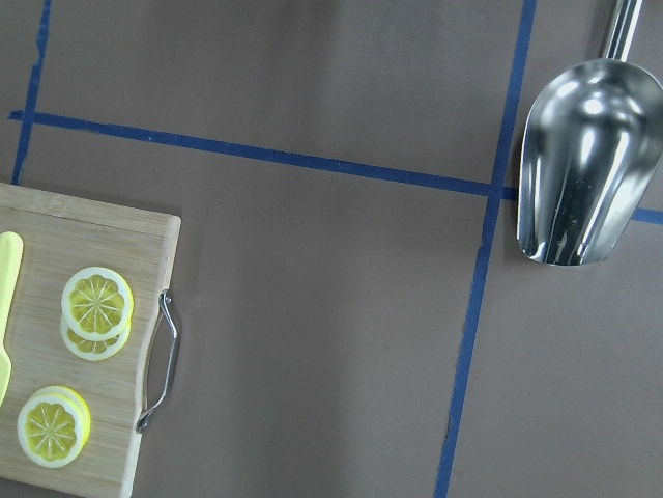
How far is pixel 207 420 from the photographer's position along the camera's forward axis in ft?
1.31

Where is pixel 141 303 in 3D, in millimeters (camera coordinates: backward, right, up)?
(-387, -155, -45)

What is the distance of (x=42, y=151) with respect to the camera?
414 millimetres

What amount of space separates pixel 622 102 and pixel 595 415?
236 mm

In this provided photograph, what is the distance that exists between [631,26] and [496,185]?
144 mm

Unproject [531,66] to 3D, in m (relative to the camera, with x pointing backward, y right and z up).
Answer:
(-0.379, 0.158, 0.143)

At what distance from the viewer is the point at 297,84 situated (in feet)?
1.30

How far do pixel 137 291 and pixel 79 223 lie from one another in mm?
74

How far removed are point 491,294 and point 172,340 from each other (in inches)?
10.37

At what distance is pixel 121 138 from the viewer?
40.8 centimetres

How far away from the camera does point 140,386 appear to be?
15.34 inches

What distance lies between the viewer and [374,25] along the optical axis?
1.280ft

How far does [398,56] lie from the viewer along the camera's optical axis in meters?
0.39

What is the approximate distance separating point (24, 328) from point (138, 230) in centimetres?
12.6

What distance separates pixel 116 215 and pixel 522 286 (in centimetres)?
33.1

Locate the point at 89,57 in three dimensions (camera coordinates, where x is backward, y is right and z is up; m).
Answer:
(-0.411, -0.209, 0.163)

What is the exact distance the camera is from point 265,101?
397 mm

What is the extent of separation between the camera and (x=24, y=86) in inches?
16.38
